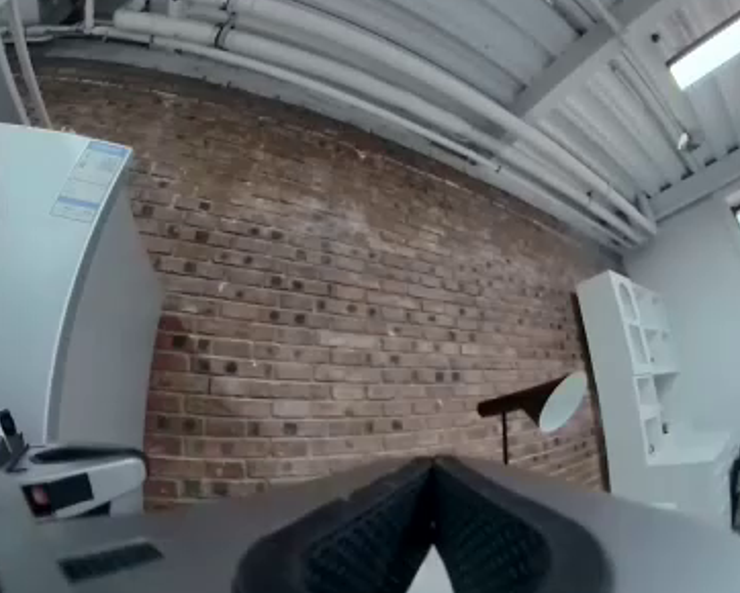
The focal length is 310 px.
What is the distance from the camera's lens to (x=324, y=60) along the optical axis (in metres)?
1.149

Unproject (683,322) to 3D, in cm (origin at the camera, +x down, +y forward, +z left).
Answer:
(21.6, 176.7, -259.8)

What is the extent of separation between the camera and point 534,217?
6.237ft

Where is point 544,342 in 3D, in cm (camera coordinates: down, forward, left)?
(25.6, 149.8, -94.6)

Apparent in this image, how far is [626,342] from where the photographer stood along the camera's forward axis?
133.9 cm

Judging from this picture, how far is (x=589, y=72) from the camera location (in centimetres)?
112.5

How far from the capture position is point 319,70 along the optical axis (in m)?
1.166

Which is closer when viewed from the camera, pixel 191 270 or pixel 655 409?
pixel 191 270

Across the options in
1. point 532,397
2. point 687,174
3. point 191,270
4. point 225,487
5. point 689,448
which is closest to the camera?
point 532,397

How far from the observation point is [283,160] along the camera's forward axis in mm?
1242

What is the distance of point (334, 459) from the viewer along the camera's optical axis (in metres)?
0.928

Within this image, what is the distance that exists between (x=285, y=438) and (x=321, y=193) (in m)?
0.923

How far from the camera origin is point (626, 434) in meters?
1.232

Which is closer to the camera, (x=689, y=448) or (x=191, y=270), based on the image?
(x=191, y=270)

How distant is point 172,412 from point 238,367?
22.9cm

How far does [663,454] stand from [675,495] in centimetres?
31.3

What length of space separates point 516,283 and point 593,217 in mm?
1266

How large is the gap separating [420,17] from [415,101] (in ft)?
1.587

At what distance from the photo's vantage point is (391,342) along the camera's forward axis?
45.31 inches

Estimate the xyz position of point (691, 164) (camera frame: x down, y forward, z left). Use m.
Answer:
(-1.191, 1.647, -2.692)

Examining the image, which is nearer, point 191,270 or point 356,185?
point 191,270

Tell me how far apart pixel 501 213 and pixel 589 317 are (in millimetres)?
857

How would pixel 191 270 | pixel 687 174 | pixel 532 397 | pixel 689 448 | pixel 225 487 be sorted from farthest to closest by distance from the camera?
pixel 687 174
pixel 689 448
pixel 191 270
pixel 225 487
pixel 532 397
